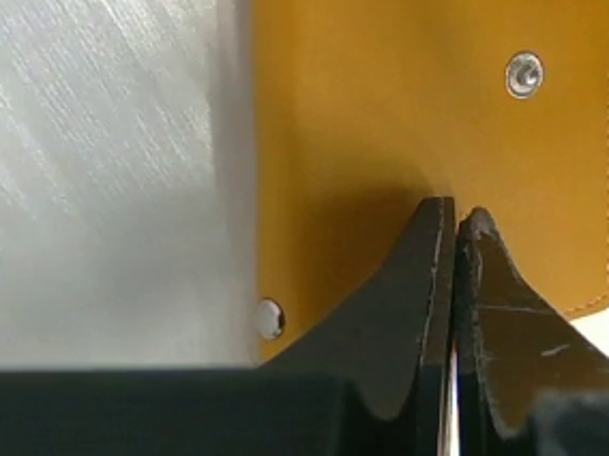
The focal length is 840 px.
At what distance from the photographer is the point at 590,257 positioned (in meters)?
0.169

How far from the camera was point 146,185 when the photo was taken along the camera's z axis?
0.139 metres

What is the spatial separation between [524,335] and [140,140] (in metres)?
0.074

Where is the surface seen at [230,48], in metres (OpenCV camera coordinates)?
(-0.012, -0.030, 0.140)

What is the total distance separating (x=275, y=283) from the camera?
5.65 inches

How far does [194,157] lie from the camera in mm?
142

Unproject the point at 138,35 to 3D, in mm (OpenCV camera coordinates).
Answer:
(-26, -30, 134)

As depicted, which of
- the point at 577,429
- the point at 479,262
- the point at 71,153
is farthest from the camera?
the point at 71,153

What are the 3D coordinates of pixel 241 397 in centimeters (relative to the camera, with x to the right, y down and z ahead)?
(-0.2, 0.7, 3.6)

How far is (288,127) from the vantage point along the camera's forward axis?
136 mm

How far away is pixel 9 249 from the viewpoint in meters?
0.133

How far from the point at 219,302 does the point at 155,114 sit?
3.4cm

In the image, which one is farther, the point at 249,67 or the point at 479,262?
the point at 249,67

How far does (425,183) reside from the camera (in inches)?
5.82

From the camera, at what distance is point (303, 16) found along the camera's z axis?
0.430 feet

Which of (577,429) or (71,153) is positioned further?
(71,153)

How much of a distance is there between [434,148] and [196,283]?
1.82 inches

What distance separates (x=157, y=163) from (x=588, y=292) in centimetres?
9.1

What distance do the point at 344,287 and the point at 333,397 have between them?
4.29 inches

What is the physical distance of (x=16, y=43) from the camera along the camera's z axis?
12.7cm

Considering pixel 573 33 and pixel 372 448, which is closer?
pixel 372 448

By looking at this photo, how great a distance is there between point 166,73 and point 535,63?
6.6 centimetres

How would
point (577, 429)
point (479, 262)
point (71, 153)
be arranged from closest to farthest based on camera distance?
1. point (577, 429)
2. point (479, 262)
3. point (71, 153)
